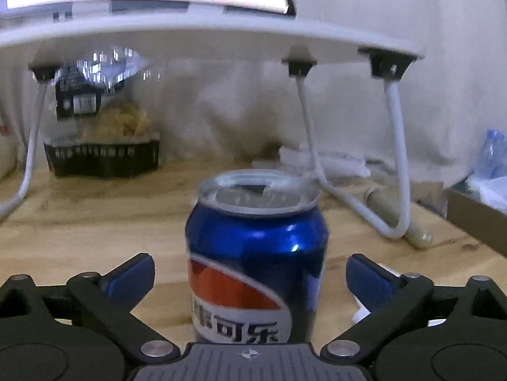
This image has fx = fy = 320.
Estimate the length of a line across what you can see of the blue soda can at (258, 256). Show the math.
True size ≈ 5.5 cm
Opposite edges: (188, 256), (325, 256)
Size in pixels = 325 − 188 = 137 px
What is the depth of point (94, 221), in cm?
35.0
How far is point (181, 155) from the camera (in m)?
0.618
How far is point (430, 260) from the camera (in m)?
0.281
